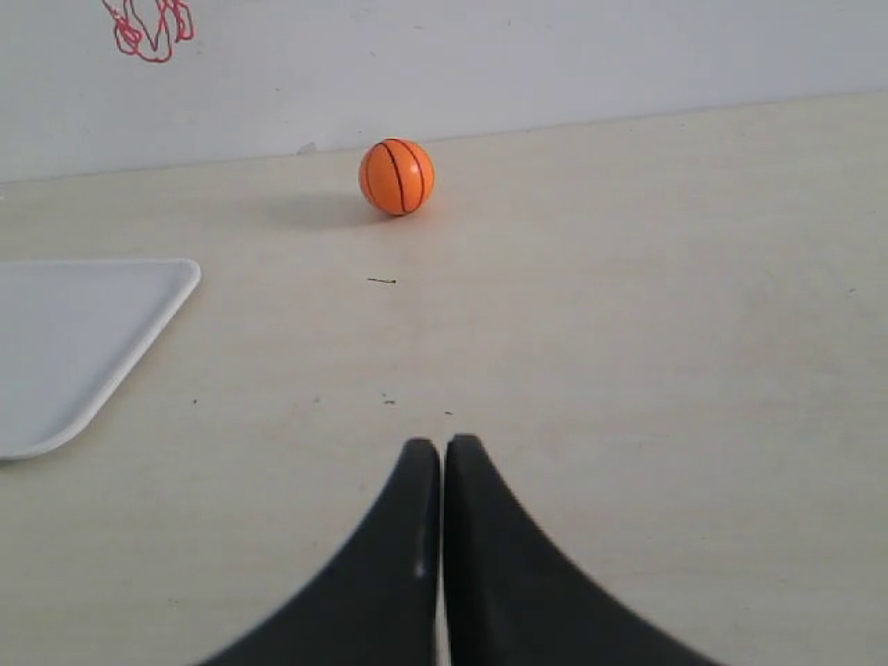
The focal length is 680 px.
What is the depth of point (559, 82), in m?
0.638
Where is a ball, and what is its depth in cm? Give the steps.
Position in the image: (398, 175)
Opposite edges: (358, 177), (434, 177)
Apparent span = 434 − 358 = 76 px
True span ≈ 5.9 cm
Depth = focal length × true span ÷ apparent span = 680 × 5.9 ÷ 76 = 52.8 cm
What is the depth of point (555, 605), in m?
0.069
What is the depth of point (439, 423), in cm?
34.8
